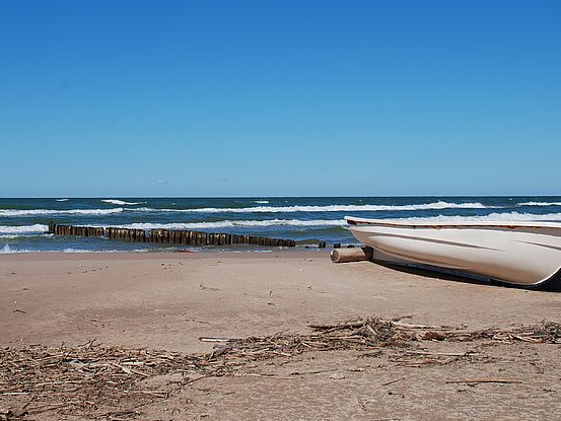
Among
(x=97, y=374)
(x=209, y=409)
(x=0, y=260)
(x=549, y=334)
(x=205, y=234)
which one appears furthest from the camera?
(x=205, y=234)

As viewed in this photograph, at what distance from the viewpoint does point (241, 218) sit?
1550 inches

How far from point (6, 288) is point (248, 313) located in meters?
4.31

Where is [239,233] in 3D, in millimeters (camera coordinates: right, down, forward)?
(-1848, 1054, 28216)

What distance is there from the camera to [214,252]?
1812 cm

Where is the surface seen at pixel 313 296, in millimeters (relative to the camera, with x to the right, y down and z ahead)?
(450, 1194, 8849)

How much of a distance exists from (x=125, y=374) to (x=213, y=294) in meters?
4.50

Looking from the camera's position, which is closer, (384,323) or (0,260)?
(384,323)

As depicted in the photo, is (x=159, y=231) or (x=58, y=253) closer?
(x=58, y=253)

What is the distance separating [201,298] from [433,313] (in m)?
2.98

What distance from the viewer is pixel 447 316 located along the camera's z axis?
24.3 ft

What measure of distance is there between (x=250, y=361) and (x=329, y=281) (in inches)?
226

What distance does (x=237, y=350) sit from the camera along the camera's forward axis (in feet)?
17.0

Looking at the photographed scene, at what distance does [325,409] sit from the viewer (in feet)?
12.0

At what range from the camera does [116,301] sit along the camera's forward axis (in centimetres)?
825

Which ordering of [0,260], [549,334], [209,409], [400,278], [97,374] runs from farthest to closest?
1. [0,260]
2. [400,278]
3. [549,334]
4. [97,374]
5. [209,409]

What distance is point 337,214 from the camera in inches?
1816

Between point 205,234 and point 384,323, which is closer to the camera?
point 384,323

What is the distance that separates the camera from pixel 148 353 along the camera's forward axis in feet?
16.7

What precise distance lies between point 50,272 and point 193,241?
10.1 m

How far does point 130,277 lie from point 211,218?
2826 cm

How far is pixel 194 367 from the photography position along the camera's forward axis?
457 cm

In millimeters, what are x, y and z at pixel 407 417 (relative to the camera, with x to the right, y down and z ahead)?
(677, 1118, 3538)
